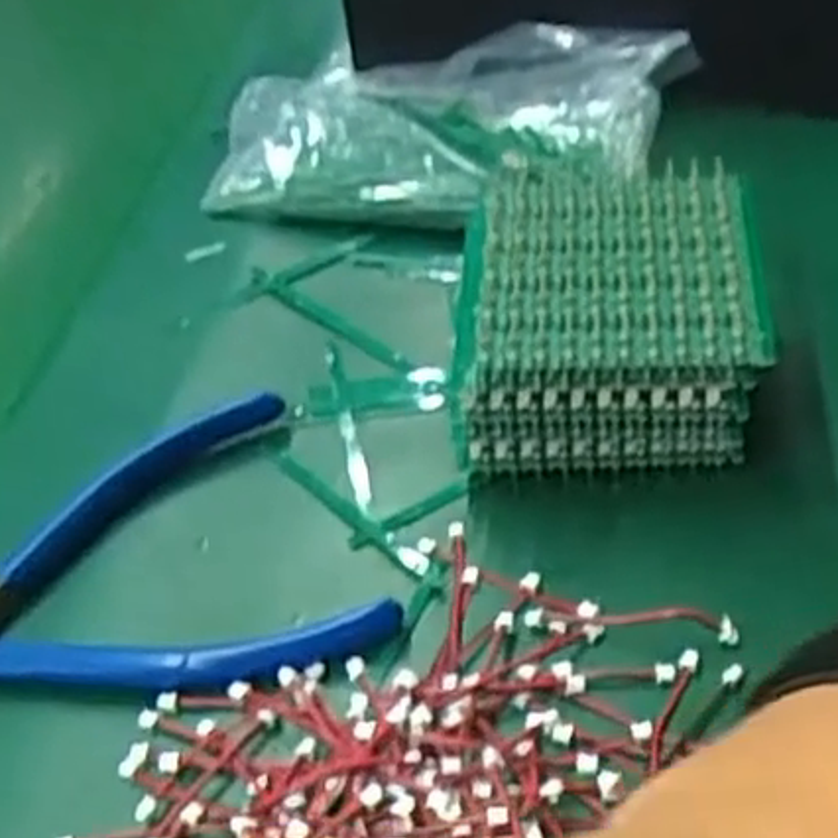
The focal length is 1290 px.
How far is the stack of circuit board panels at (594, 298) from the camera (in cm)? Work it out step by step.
Edges: (455, 321), (771, 321)
Real size ≈ 9.6 cm
Size in pixels = 771 - 455 = 316 px
Depth = focal length × real size / size in pixels = 1290 × 9.6 / 316 = 39.2 cm
